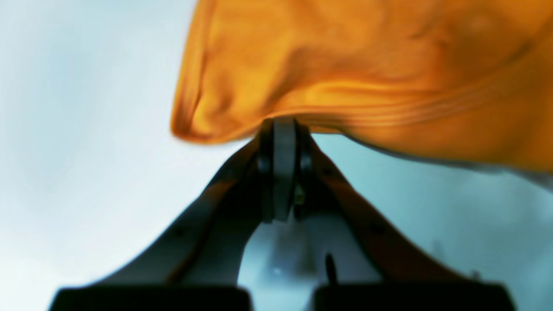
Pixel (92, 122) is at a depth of 127 millimeters.
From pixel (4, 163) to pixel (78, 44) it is 74 millimeters.
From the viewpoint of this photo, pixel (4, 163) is 125 millimeters away.
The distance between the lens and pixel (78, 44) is 130 millimeters.
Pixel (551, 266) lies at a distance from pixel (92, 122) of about 245 millimeters.
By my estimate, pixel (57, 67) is 129 millimeters from the camera.
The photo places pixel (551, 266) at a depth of 116 millimeters.
